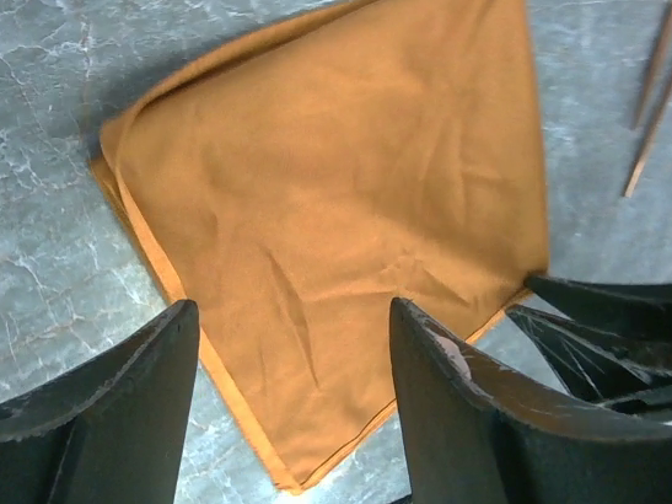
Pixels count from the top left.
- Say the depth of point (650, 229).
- Approx. 0.502 meters
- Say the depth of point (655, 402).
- Approx. 0.320 meters
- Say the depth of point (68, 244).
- Approx. 0.205 meters
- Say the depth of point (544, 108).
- Approx. 0.356 meters
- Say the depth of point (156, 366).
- Approx. 0.100 meters
